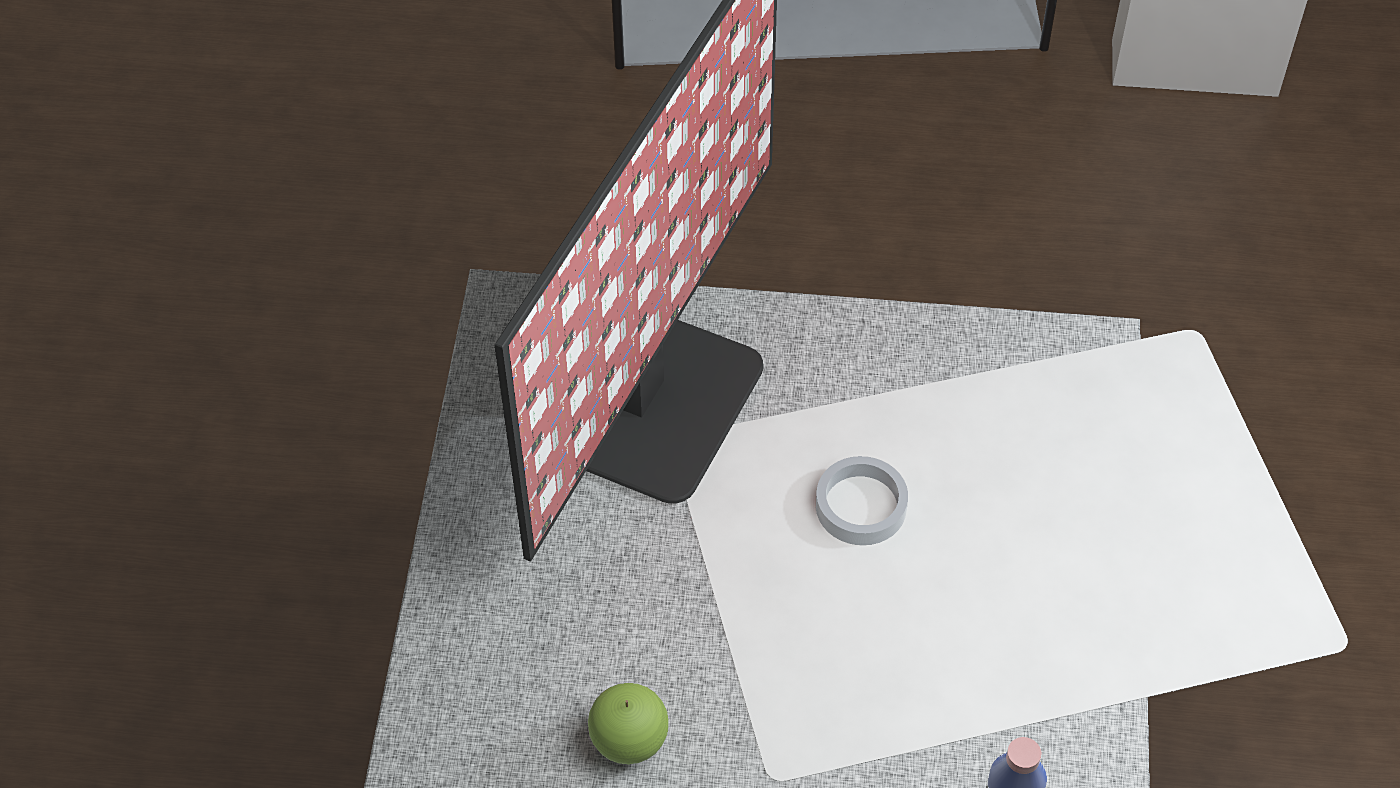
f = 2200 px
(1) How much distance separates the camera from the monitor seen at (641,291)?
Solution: Around 2.17m
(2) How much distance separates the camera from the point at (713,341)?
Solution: Around 2.43m
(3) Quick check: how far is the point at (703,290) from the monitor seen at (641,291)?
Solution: Around 0.32m
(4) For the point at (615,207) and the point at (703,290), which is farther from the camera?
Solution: The point at (703,290)
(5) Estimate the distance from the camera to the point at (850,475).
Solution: Around 2.33m
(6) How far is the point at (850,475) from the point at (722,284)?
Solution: Around 1.23m
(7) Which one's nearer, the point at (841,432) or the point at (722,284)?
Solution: The point at (841,432)
